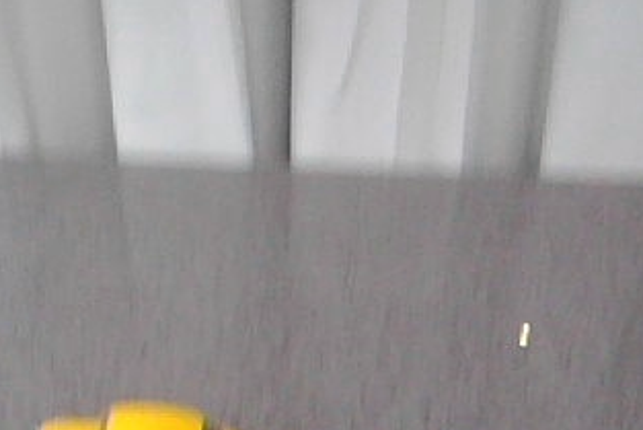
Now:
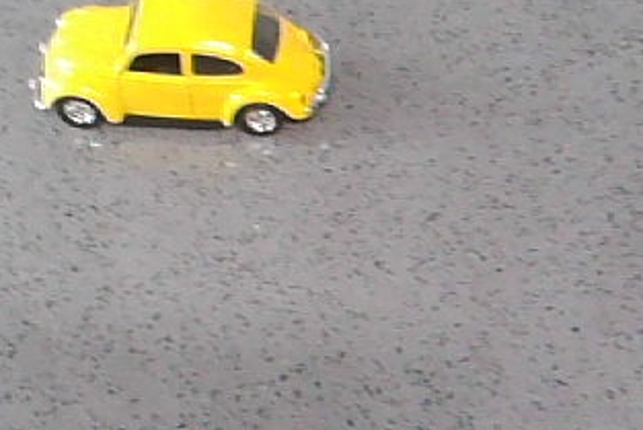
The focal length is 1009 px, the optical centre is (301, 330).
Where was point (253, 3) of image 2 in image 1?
[202, 416]
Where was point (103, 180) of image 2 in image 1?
out of view
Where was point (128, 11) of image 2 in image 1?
[98, 424]
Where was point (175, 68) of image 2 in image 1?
out of view
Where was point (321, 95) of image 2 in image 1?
out of view
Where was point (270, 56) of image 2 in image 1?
out of view
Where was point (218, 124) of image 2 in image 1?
out of view
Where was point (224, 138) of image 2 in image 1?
out of view
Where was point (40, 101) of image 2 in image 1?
out of view
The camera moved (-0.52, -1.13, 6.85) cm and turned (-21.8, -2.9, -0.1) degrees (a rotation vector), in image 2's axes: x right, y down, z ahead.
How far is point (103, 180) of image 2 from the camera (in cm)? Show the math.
Match in image 1: out of view, so can't triangulate
Depth ≈ 37.4 cm
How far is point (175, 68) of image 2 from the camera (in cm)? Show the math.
Match in image 1: out of view, so can't triangulate
Depth ≈ 36.5 cm
